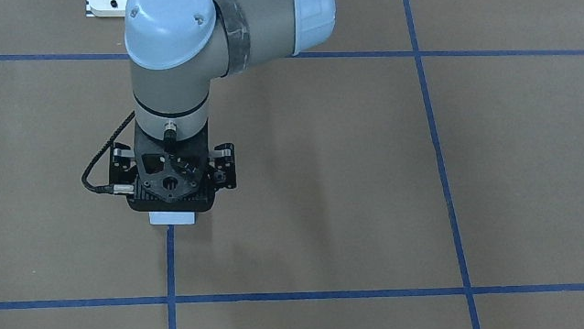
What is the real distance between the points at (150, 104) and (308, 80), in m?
0.473
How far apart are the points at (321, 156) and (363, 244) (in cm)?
14.7
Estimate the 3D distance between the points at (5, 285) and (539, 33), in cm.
94.4
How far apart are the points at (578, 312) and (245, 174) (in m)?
0.489
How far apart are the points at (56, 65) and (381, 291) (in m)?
0.592
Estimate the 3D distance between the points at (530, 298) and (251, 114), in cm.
47.1
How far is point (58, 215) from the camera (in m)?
0.878
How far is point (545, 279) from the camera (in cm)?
87.7
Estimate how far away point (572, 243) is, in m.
0.895
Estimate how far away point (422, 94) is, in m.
0.994
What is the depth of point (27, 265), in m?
0.845
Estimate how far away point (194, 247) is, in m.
0.868
